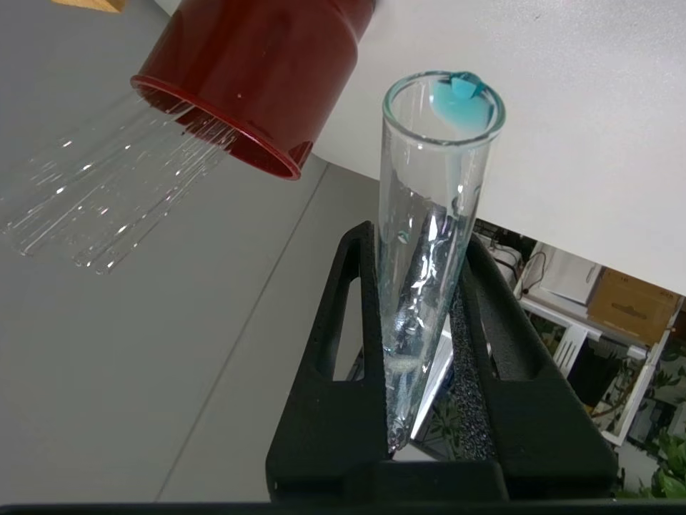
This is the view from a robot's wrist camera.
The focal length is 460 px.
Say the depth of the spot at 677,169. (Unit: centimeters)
around 21.5 cm
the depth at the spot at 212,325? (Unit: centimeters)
around 55.6 cm
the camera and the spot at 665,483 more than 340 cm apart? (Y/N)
N
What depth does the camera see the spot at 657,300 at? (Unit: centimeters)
around 206.8 cm
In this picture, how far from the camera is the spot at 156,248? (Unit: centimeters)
around 45.8 cm
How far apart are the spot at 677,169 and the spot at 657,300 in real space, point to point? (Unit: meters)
around 2.285 m
